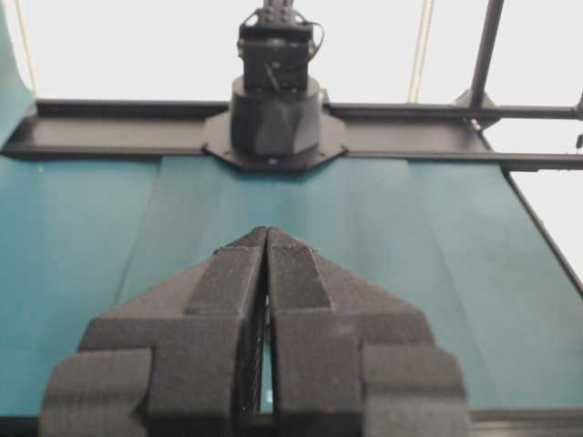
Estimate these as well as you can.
What depth does the camera see the point at (355, 99) at? Looking through the camera, the point at (355, 99) is about 111.6cm away.
The point at (527, 131) and the point at (107, 85): which of them is farther from the lens? Of the point at (527, 131) and the point at (107, 85), the one sitting further away is the point at (107, 85).
Is the point at (52, 74) nearer the camera than the point at (75, 332), or is it the reverse? Comparing the point at (52, 74) and the point at (75, 332), the smaller distance from the camera belongs to the point at (75, 332).
Checking: how far is the point at (159, 80) from my camera right now? In this image, the depth of the point at (159, 80) is roughly 106.6cm.
Distance from the point at (107, 85) to the point at (95, 22)? The vector from the point at (95, 22) to the point at (107, 85) has a length of 11.4cm.
